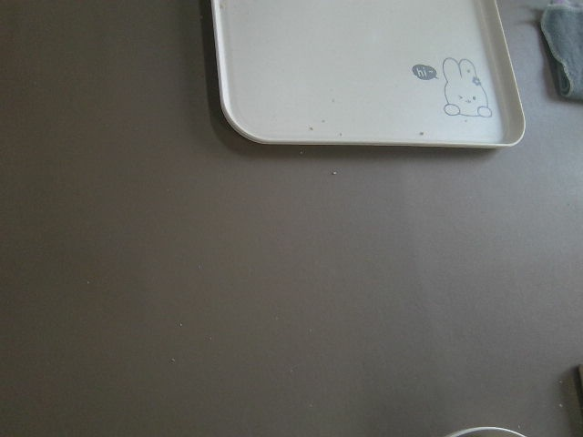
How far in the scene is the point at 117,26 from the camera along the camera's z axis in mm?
312

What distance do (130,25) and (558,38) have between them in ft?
1.529

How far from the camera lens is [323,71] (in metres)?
0.366

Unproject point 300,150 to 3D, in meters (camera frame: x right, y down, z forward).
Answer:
(0.007, -0.057, 0.342)

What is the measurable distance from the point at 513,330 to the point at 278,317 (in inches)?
8.73

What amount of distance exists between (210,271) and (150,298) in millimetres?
43

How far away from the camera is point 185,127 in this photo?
31.3 centimetres

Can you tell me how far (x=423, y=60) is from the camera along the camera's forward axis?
41.0cm

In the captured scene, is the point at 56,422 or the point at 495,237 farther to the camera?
the point at 495,237

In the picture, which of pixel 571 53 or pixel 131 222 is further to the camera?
pixel 571 53

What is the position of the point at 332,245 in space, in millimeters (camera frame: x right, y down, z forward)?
(32, 19, 333)

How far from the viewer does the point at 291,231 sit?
0.324 m

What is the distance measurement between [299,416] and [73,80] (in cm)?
28.1

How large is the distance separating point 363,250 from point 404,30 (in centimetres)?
22.6

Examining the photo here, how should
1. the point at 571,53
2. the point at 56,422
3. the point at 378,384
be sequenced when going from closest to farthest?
1. the point at 56,422
2. the point at 378,384
3. the point at 571,53

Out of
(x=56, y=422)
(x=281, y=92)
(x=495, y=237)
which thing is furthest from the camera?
(x=495, y=237)

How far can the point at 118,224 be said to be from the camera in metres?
0.282

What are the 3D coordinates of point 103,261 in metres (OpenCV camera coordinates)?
(-0.122, 0.026, 0.273)

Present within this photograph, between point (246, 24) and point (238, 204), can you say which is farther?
point (246, 24)

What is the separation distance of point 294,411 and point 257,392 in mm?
31

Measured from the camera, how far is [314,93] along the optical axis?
14.08 inches

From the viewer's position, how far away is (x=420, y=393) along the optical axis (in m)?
0.332

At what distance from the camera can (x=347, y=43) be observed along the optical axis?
38.2 centimetres
